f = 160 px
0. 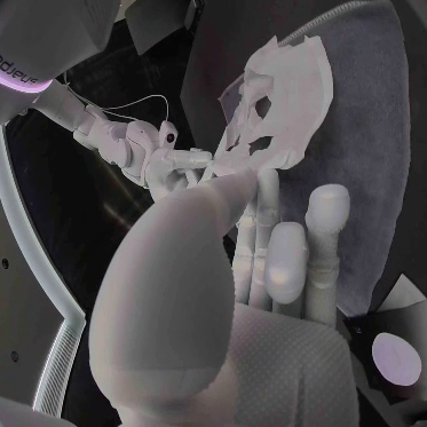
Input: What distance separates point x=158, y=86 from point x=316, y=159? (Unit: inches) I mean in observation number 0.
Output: 50.5 inches
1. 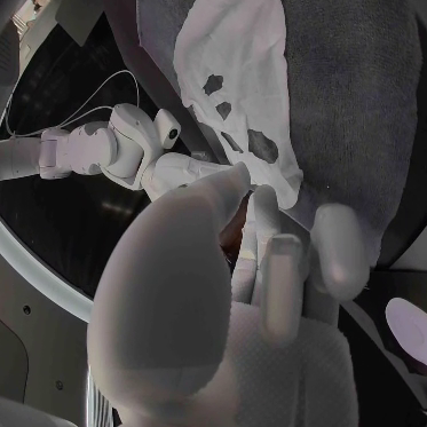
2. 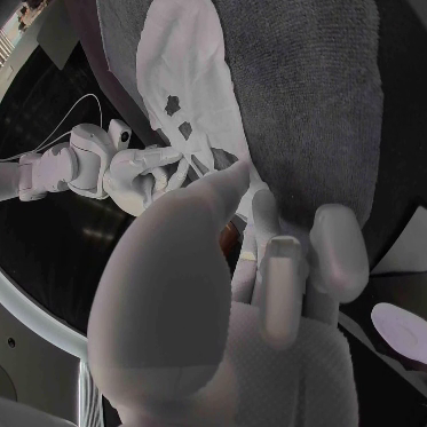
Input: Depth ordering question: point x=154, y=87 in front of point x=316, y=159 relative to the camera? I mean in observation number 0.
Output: no
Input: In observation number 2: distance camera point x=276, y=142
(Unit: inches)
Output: 3.5 inches
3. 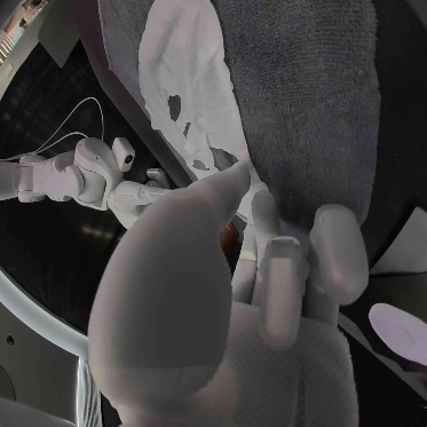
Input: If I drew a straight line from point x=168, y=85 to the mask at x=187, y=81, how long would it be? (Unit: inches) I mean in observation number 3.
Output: 1.3 inches
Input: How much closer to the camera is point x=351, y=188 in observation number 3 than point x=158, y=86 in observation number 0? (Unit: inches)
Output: 38.2 inches
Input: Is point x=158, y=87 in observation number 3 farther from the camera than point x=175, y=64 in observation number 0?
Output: no
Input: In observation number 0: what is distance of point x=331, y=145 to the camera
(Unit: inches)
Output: 4.8 inches
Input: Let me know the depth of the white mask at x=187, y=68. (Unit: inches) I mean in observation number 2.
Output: 3.7 inches
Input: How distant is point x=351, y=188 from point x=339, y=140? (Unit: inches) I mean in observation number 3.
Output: 0.9 inches
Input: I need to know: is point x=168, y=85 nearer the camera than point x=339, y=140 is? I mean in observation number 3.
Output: no
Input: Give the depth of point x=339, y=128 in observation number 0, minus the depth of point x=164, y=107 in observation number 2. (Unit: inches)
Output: -2.3 inches
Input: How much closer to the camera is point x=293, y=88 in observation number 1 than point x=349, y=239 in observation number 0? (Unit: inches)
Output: 2.0 inches
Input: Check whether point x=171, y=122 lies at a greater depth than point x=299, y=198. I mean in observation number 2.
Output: yes
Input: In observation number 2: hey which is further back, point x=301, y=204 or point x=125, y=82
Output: point x=125, y=82
